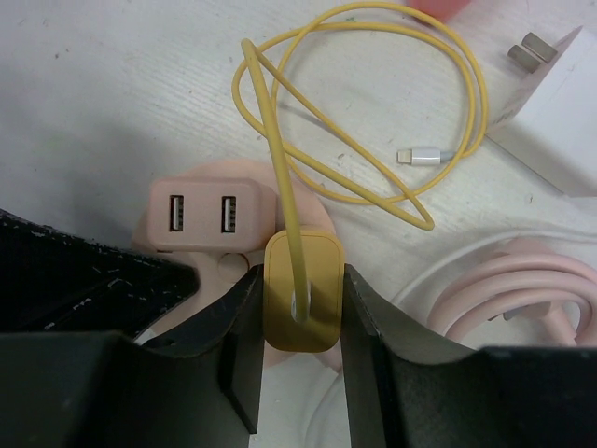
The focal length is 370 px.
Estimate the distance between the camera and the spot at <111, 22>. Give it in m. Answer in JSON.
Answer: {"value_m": 0.194}
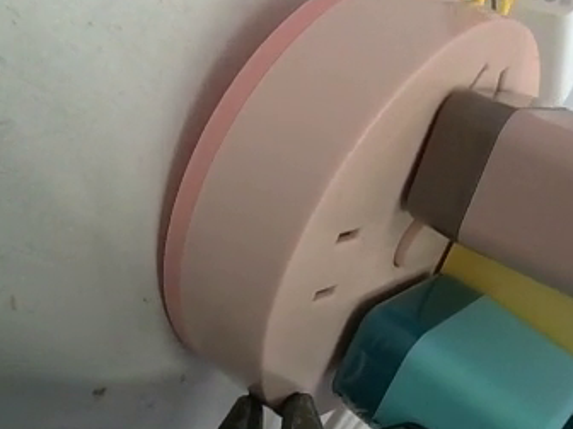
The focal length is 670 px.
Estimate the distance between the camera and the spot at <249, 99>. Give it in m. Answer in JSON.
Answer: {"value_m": 0.119}
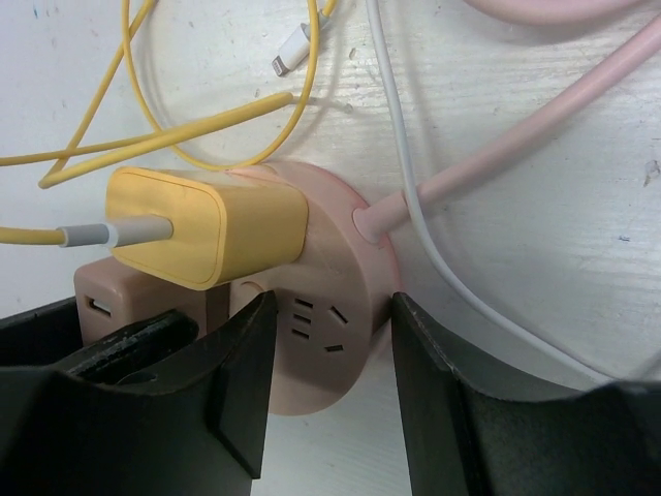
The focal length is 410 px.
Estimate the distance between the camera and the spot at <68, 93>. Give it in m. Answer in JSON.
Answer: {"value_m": 0.210}
